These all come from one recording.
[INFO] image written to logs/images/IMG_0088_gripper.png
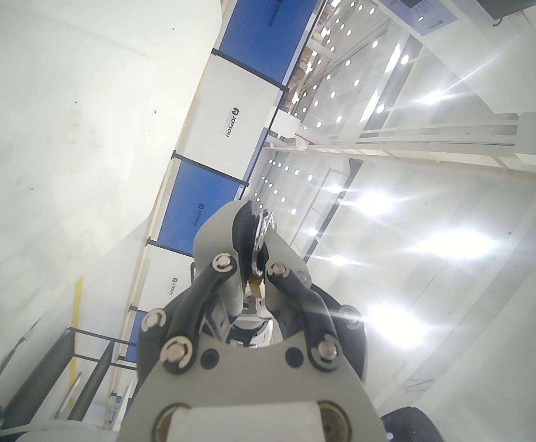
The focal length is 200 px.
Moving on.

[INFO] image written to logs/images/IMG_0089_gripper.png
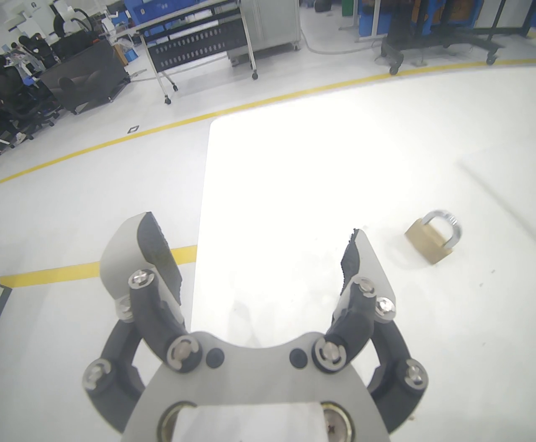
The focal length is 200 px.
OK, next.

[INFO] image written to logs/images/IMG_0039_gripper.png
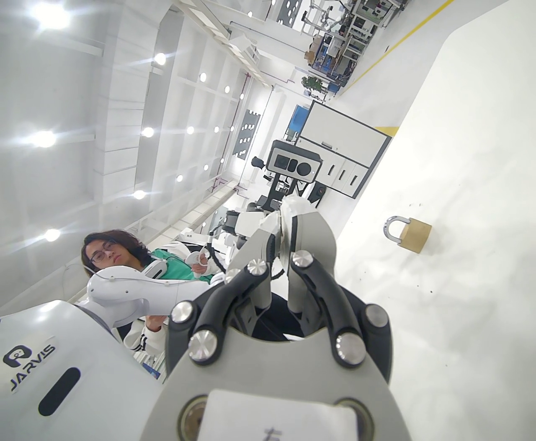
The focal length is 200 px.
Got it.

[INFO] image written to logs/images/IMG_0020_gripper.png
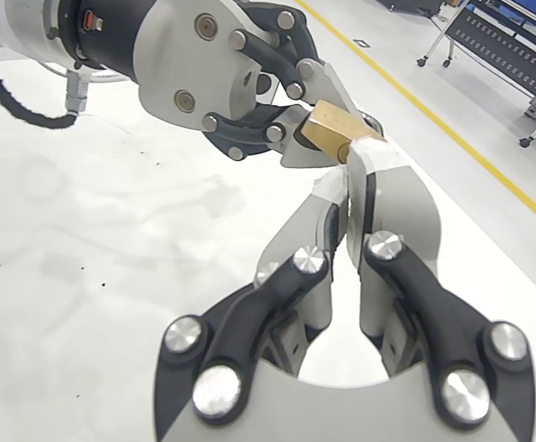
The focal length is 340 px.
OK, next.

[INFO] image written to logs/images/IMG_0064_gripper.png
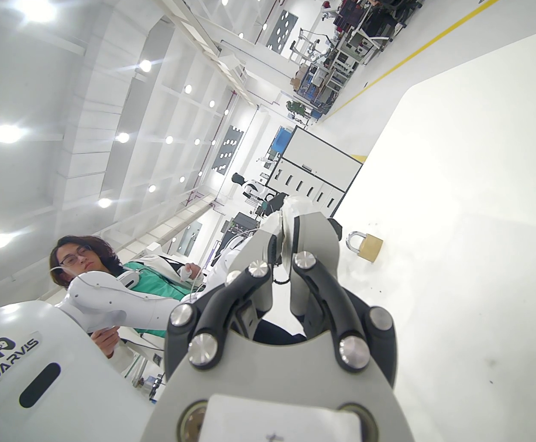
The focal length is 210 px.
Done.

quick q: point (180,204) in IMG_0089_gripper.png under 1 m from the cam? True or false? false
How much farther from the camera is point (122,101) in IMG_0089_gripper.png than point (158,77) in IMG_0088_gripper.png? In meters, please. 2.30 m
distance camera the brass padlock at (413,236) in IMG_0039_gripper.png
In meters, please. ~0.28 m
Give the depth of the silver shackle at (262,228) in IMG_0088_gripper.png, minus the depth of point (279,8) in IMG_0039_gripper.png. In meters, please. -4.97 m
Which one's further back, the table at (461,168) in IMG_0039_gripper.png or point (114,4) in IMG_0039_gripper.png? point (114,4) in IMG_0039_gripper.png
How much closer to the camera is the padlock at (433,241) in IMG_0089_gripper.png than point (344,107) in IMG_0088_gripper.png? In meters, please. 5.16 m
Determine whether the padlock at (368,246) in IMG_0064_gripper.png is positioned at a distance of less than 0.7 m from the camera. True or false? true
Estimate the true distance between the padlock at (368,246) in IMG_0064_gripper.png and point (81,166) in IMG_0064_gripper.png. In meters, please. ~4.64 m
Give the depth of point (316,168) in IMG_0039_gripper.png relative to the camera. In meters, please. ~0.26 m
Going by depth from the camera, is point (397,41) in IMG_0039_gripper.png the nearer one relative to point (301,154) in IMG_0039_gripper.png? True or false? false
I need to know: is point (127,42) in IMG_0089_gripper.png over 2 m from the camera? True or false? true
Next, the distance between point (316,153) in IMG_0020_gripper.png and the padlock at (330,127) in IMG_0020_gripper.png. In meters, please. ~0.02 m
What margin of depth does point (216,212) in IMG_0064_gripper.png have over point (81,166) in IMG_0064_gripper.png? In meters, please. ~2.75 m
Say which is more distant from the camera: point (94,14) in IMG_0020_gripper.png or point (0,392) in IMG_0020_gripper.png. point (0,392) in IMG_0020_gripper.png
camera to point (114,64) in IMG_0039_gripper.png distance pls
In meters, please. ~2.79 m
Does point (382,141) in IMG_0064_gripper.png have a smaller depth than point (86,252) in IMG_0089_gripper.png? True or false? true
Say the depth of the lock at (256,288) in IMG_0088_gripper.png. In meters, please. ~0.12 m
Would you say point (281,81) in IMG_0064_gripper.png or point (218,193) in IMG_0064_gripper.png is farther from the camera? point (218,193) in IMG_0064_gripper.png
